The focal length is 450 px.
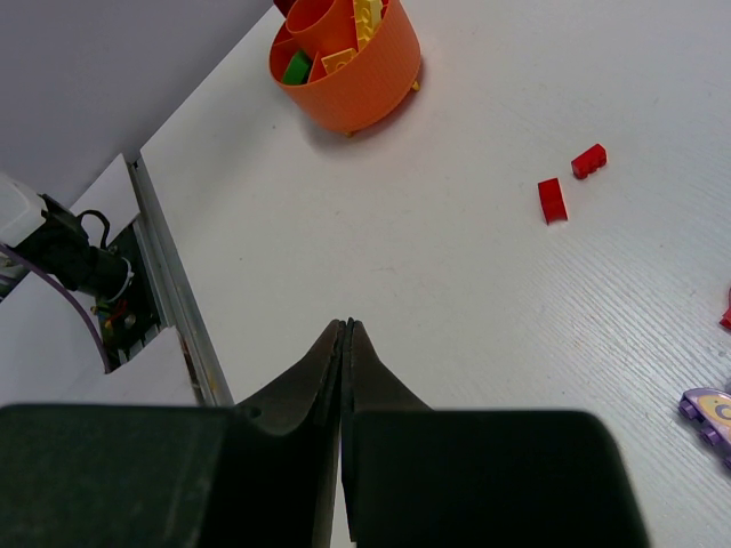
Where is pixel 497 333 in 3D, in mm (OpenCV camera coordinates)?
(102, 41, 346)

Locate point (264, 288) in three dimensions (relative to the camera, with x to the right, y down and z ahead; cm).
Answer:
(-11.2, 0.8, 49.3)

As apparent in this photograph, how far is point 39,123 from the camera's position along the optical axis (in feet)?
2.34

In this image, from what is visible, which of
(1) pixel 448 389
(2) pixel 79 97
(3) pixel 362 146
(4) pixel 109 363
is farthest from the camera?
(2) pixel 79 97

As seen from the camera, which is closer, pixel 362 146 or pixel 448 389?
pixel 448 389

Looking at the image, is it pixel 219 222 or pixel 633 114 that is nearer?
pixel 633 114

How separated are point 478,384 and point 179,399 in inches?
12.95

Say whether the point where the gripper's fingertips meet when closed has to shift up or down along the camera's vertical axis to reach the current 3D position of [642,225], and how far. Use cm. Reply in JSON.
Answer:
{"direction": "up", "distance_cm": 5.7}

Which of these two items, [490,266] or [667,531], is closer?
[667,531]

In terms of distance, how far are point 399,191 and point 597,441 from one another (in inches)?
16.82

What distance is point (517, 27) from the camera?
449 millimetres

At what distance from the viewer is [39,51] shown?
65.5 centimetres

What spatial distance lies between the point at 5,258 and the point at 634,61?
38.81 inches

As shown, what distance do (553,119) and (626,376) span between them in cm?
22.8

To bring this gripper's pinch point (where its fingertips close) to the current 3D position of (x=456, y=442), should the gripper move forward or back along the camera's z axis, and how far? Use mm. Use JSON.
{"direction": "back", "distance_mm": 117}

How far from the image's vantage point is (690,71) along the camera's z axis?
0.34m

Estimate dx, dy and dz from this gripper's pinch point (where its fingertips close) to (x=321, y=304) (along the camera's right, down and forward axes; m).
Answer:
(-0.038, 0.007, 0.295)

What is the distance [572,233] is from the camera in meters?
0.34

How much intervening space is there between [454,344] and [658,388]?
0.461 feet

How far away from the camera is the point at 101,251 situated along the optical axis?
0.58 meters

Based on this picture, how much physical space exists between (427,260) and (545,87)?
193 mm

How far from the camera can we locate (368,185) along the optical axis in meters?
0.47

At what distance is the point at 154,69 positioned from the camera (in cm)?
73.9

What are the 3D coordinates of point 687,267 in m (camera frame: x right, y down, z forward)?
(0.216, -0.009, 0.298)

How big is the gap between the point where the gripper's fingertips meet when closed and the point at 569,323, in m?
0.23

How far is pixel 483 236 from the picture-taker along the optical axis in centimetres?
38.2

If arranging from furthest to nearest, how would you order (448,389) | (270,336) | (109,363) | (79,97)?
1. (79,97)
2. (109,363)
3. (270,336)
4. (448,389)
